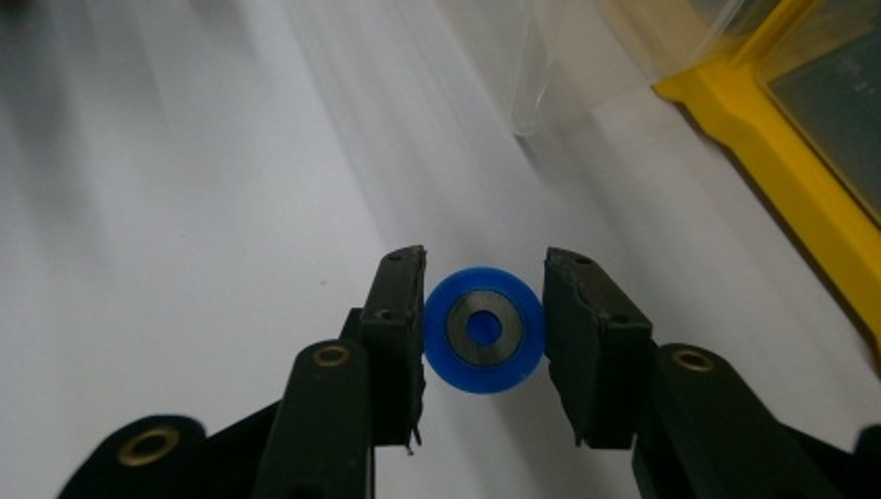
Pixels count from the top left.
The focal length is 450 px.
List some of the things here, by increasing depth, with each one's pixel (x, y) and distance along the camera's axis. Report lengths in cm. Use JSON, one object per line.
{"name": "clear plastic container", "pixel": [543, 63], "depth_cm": 12.3}
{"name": "yellow plastic frame", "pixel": [728, 96], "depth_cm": 15.6}

